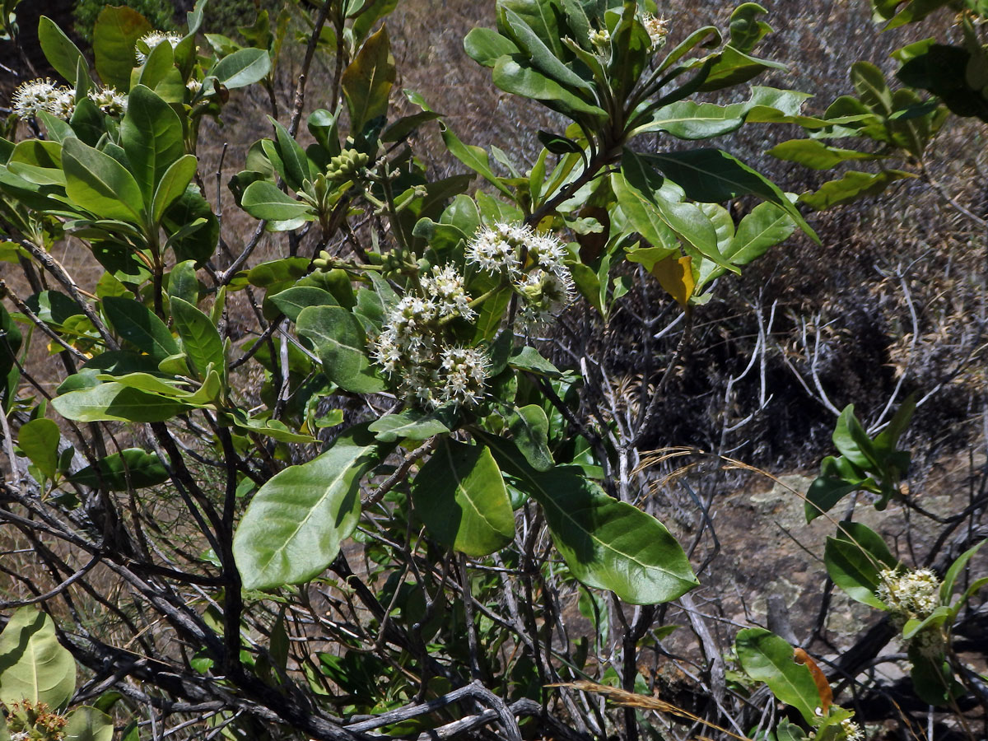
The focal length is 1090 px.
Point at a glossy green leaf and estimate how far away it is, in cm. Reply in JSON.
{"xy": [603, 533], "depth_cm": 49.9}
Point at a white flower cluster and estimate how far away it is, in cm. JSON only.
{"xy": [429, 347], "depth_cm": 51.2}
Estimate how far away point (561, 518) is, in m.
0.509
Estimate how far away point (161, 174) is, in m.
0.565
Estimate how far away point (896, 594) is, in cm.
64.4
